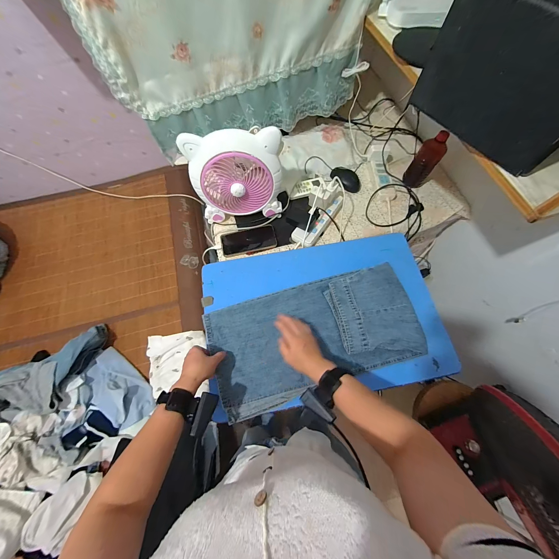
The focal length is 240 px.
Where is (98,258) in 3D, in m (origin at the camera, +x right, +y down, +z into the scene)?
(-0.780, -0.091, 1.016)

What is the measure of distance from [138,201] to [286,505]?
1284mm

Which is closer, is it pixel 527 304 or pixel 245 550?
pixel 245 550

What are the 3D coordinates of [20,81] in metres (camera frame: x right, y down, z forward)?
(-0.864, -0.660, 0.786)

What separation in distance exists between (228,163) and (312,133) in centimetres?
39.9

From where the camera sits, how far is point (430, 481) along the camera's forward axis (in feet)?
0.88

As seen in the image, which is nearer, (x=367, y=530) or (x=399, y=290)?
(x=367, y=530)

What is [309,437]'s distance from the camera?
0.41 metres

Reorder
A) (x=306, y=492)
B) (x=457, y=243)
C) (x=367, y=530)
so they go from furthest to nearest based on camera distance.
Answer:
1. (x=457, y=243)
2. (x=306, y=492)
3. (x=367, y=530)

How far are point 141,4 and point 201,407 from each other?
2.600ft

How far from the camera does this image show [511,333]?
0.71 m

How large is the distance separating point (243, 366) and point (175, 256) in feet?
2.23

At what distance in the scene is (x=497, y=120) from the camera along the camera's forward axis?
0.38 metres

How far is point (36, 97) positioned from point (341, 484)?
1.38 meters

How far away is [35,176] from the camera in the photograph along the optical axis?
1054 mm

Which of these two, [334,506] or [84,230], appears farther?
[84,230]

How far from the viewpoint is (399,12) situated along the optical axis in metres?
0.55

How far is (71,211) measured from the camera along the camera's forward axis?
1.11 metres

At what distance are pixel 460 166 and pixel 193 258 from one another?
3.352 feet

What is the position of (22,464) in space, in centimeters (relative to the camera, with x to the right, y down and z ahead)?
(-73.6, 53.1, 67.5)

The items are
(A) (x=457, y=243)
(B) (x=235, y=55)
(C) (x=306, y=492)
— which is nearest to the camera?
(C) (x=306, y=492)

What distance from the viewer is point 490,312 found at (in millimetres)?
766

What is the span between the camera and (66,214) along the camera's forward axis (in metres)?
1.11
